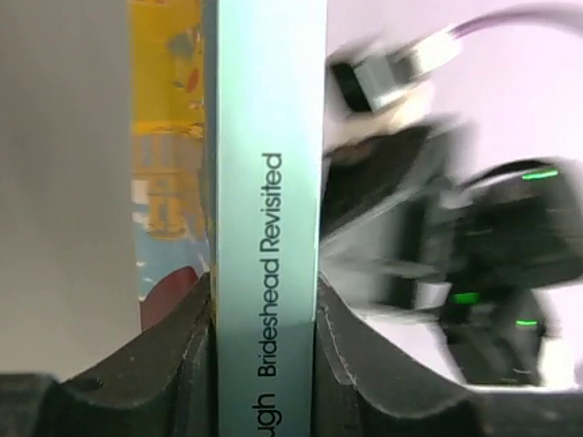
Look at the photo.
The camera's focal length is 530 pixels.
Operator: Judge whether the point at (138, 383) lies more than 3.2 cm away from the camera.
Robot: yes
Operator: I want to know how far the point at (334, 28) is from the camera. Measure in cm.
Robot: 73.9
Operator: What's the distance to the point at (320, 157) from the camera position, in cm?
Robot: 9.7
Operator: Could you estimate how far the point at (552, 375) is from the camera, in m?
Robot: 0.394
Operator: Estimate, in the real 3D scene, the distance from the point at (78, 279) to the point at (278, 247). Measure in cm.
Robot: 43.8
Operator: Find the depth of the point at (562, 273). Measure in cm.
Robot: 32.5
